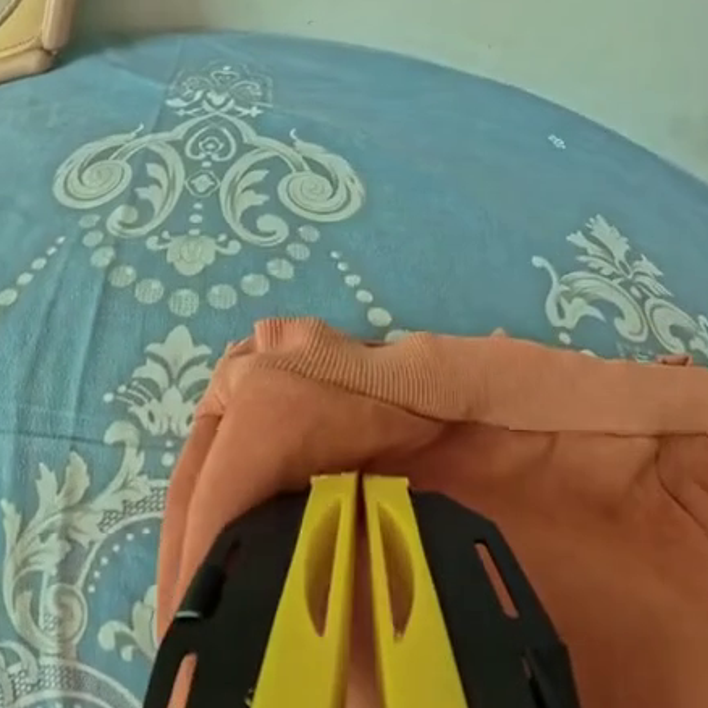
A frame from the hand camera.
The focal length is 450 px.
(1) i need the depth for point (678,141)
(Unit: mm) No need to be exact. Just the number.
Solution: 729
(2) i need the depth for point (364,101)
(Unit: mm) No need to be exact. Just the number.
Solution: 520
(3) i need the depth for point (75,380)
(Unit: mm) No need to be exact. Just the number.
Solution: 264
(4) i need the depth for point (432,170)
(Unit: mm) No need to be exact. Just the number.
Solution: 465
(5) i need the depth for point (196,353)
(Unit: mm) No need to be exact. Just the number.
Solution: 293
